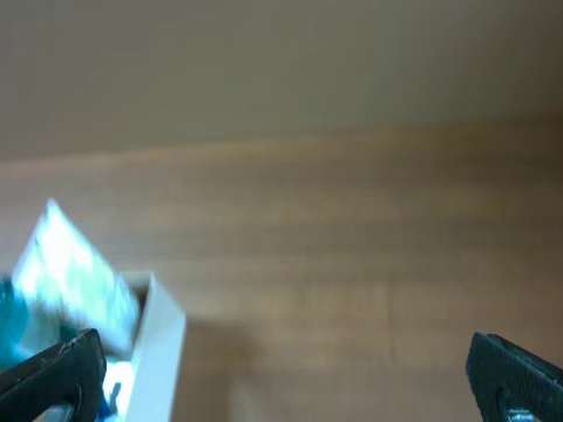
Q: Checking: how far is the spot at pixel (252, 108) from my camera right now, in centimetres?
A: 59.8
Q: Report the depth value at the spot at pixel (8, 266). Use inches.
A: 21.9
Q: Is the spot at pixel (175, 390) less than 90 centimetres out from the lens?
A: yes
